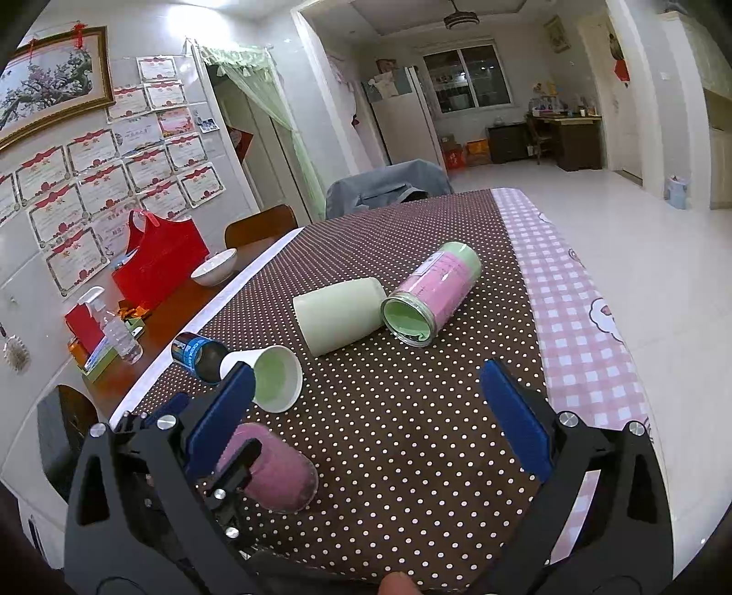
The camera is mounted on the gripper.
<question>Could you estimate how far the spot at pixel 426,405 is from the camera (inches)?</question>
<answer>Maybe 9.3 inches.</answer>
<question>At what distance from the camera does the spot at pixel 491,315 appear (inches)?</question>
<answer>Roughly 12.1 inches.</answer>
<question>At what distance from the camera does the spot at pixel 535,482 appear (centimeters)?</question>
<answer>It's roughly 13.5 centimeters from the lens.</answer>
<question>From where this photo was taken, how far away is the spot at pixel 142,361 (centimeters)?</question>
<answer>49.2 centimeters or so.</answer>
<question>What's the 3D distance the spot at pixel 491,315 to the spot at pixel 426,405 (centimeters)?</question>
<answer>Close to 13.6 centimeters.</answer>
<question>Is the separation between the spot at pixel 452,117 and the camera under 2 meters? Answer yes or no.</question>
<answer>No.</answer>
